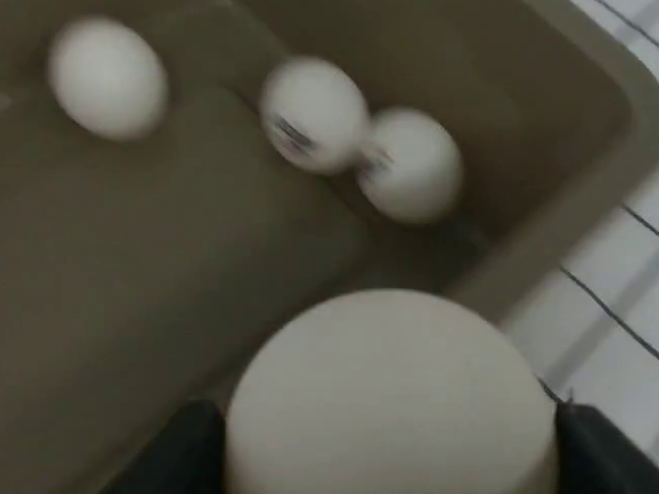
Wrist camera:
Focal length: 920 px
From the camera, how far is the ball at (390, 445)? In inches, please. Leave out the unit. 3.9
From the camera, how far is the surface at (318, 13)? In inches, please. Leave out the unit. 15.3
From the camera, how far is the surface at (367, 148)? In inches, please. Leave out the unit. 13.9
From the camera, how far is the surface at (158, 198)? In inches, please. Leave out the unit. 14.1
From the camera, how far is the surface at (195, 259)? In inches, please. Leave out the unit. 13.6
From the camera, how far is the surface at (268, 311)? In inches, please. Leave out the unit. 13.3
